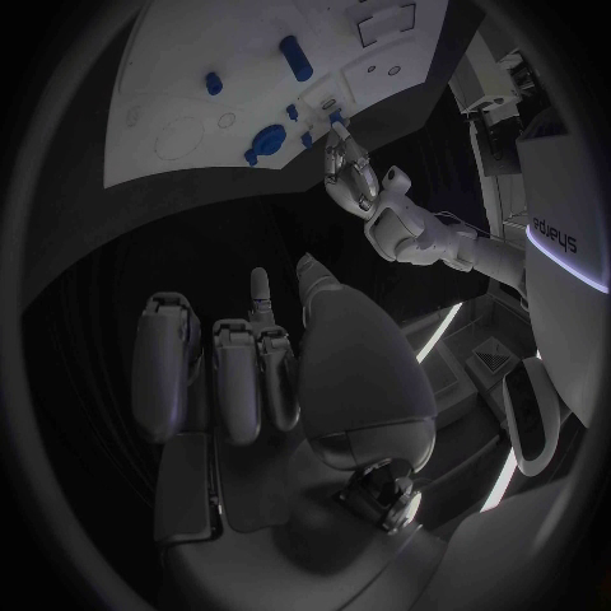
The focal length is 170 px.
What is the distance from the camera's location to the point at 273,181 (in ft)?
1.50

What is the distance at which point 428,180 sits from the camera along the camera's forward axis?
3.011 ft

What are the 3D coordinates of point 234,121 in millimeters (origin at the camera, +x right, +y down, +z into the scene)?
(-89, -194, 165)

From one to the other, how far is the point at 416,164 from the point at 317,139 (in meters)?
1.10

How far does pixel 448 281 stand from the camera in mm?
1052

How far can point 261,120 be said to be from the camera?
0.19 meters

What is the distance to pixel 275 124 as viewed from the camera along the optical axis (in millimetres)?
215

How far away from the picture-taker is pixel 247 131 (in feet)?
0.65

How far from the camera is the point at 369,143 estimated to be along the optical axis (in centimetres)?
49.1

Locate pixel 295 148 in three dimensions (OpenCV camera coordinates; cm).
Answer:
(-1.5, -28.6, 32.9)

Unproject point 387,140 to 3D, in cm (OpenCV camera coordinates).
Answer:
(34.1, -52.7, 51.5)

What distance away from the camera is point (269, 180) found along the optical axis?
436mm

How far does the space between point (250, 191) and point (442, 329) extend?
1.85 meters

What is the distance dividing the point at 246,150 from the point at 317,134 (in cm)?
17.1

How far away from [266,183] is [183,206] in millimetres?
256

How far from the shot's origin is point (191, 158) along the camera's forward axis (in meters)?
0.18
